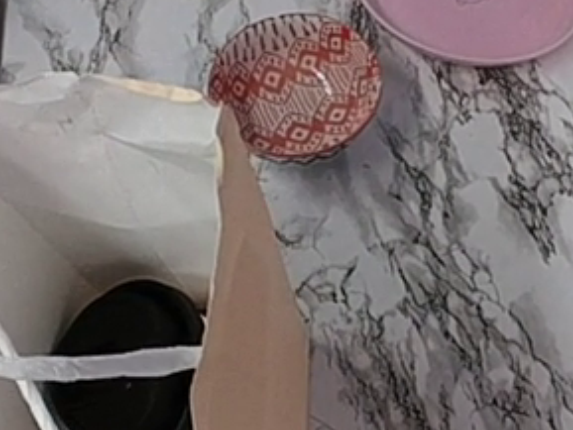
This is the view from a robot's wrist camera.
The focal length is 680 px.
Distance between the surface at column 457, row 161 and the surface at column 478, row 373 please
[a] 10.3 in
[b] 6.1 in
[b]
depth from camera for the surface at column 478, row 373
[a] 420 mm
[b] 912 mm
[a]
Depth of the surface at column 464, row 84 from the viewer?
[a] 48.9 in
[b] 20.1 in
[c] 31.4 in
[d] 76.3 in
[b]
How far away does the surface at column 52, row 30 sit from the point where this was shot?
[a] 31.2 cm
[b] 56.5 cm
[b]
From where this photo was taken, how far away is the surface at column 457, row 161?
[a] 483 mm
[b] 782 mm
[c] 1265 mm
[a]
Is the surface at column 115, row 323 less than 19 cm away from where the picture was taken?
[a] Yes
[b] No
[b]
